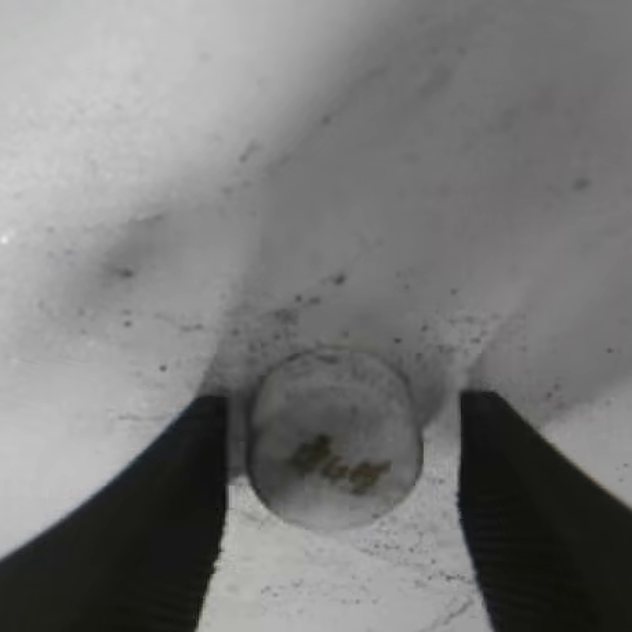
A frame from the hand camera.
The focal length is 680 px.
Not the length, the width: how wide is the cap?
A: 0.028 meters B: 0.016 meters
A
